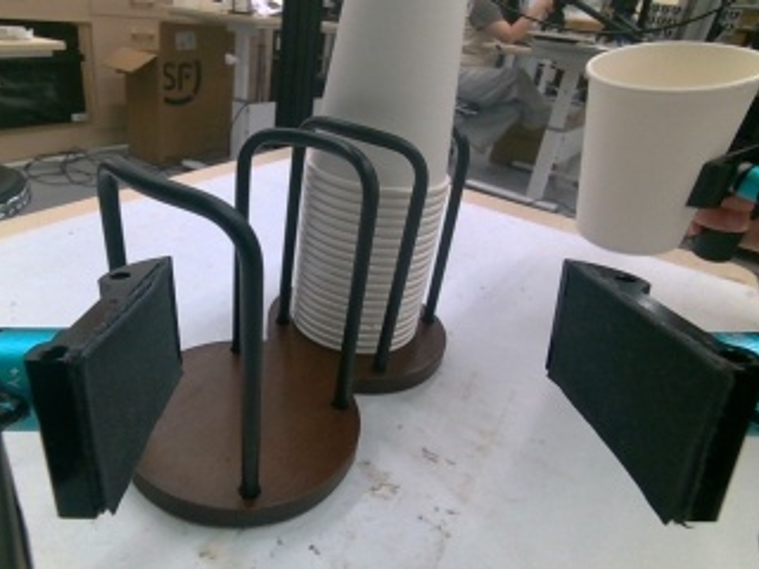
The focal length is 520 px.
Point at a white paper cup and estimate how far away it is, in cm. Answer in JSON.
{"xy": [672, 91], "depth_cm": 22.0}
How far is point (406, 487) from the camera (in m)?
0.221
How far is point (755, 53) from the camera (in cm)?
23.4
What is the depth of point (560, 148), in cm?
280.7
